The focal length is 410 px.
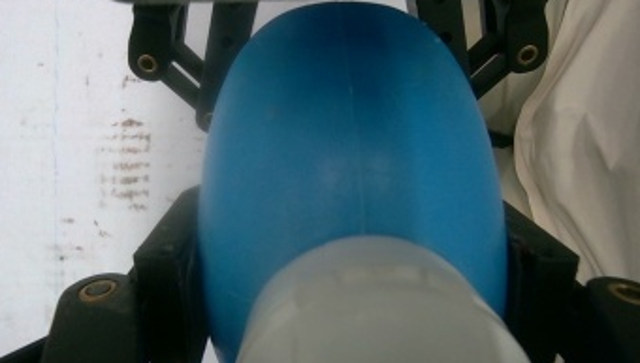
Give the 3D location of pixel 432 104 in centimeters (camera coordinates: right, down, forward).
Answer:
(2.0, -1.4, 7.5)

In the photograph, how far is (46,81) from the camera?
1.003 ft

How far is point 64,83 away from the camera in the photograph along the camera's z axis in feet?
1.00

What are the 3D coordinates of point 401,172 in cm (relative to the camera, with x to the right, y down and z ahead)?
(1.4, -0.2, 7.0)

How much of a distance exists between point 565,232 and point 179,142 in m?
0.37

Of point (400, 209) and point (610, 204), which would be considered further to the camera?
point (610, 204)

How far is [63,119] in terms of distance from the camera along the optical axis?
30.8cm

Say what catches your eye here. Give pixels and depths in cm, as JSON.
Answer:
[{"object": "bottle", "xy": [349, 164], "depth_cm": 6.9}, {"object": "whitish cap", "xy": [381, 333], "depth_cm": 5.2}]

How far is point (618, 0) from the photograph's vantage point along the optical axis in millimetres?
384

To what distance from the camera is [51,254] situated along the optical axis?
31.8cm

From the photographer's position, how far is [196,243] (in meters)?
0.08

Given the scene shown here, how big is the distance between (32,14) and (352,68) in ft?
1.11

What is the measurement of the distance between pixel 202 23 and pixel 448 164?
0.28m

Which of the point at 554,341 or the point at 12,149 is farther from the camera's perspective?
the point at 12,149

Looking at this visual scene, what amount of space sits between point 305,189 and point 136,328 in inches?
1.34

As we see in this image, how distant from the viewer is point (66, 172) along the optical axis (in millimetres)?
312

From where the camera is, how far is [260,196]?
0.231 ft

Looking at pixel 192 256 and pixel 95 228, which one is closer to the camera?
pixel 192 256
